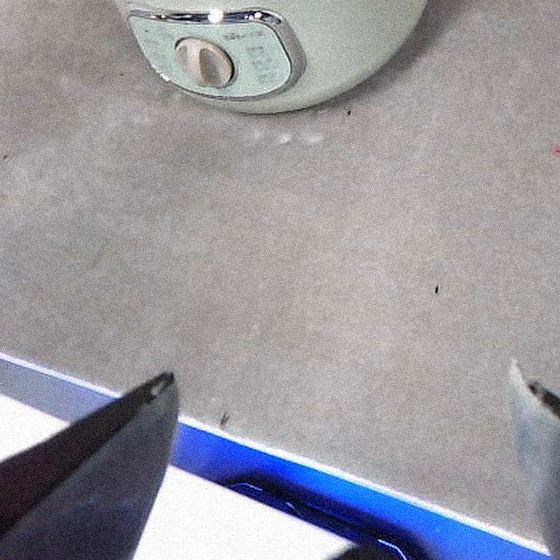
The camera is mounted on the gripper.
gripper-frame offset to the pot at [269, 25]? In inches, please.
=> For the tool tip to get to the pot at [269, 25], move it 2.1 inches to the left, 2.9 inches up and 11.9 inches forward.
